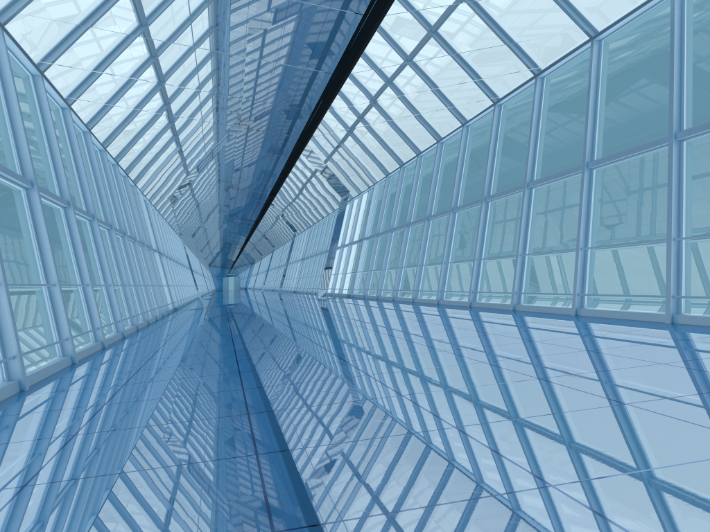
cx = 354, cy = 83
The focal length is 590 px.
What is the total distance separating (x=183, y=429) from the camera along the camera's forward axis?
340 centimetres

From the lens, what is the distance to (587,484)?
6.98 ft

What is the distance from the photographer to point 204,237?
134 feet

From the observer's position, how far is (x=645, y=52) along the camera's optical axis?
47.8 metres

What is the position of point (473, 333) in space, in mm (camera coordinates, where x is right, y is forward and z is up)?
(1468, 7291, -3112)

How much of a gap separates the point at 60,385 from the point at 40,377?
2.10ft

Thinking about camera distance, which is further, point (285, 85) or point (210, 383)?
point (285, 85)

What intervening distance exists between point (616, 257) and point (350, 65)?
36.5 metres

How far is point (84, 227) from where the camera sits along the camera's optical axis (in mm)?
20530

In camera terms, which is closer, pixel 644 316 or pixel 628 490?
pixel 628 490

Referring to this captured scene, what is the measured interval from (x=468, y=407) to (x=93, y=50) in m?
7.37

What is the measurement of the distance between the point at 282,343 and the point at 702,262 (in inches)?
1713

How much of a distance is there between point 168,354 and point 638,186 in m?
41.4

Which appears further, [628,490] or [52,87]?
[52,87]

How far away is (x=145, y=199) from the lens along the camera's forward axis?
969 inches

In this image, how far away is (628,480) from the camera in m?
2.14

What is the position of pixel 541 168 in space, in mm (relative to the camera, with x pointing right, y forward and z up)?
(12271, 38550, -5616)

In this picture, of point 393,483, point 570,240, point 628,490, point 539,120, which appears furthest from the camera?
point 570,240

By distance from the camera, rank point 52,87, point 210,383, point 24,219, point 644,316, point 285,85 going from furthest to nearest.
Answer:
point 24,219, point 52,87, point 285,85, point 644,316, point 210,383

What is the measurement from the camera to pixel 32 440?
3.40 meters

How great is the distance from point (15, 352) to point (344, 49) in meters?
4.70

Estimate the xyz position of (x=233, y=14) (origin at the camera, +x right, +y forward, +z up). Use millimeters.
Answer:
(-1448, 6984, 822)

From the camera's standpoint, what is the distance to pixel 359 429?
3.12 m
